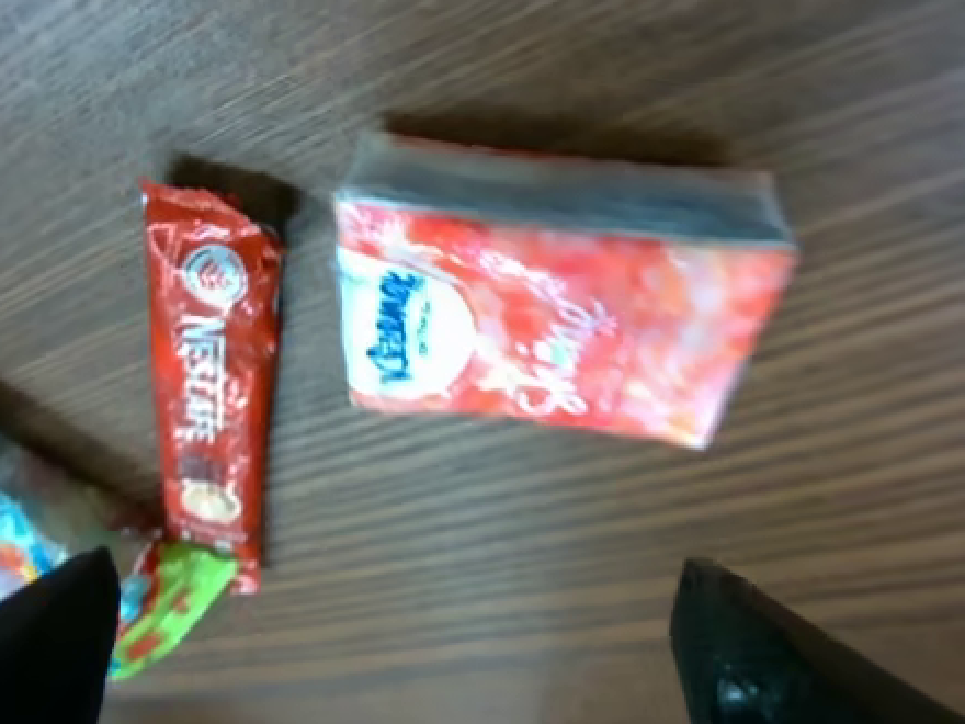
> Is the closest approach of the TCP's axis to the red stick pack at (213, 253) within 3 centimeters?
No.
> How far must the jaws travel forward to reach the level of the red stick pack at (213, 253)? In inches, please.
It's 2.9 inches.
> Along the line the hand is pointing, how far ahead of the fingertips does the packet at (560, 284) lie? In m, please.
It's 0.042 meters.
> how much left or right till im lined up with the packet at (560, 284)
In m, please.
It comes to 0.028 meters to the right.
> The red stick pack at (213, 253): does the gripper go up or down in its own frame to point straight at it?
You'd move up.
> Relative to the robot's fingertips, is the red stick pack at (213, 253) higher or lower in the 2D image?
The red stick pack at (213, 253) is higher in the 2D image.
